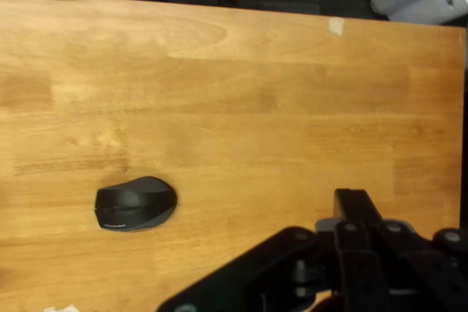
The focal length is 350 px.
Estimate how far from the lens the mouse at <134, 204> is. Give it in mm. 454 millimetres
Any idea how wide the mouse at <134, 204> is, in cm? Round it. 7 centimetres
